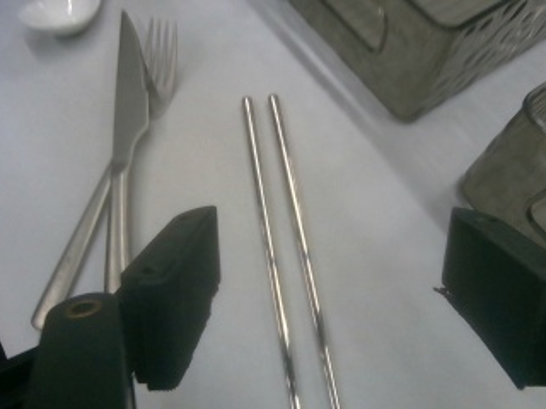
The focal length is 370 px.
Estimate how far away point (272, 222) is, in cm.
21.1
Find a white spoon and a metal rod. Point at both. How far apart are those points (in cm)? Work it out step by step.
White spoon: pixel (48, 19), depth ≈ 25.8 cm
Metal rod: pixel (282, 324), depth ≈ 19.1 cm
Difference across the image ≈ 25.4 cm
Depth difference = 25.8 - 19.1 = 6.7 cm
Straight-line distance = √(difference across the image² + depth difference²) = √(25.4² + 6.7²) = 26.3 cm
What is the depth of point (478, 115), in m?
0.239
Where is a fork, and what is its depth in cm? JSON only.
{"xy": [161, 43], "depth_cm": 25.7}
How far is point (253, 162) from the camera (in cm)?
22.4
